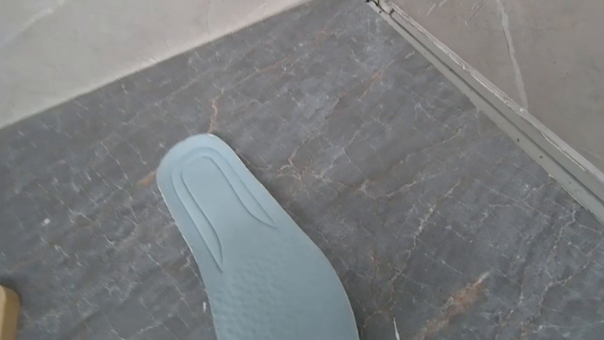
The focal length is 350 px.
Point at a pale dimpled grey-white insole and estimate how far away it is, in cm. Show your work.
Pixel: (284, 321)
Edges: (211, 309), (330, 265)
Span in the image = sqrt((330 - 211)^2 + (309 - 265)^2) = 127 px
True span ≈ 8.3 cm
Distance from the camera = focal length * true span / span in the image = 350 * 8.3 / 127 = 22.9 cm
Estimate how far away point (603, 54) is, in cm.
25.7
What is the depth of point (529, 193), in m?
0.25
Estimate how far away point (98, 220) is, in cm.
29.0
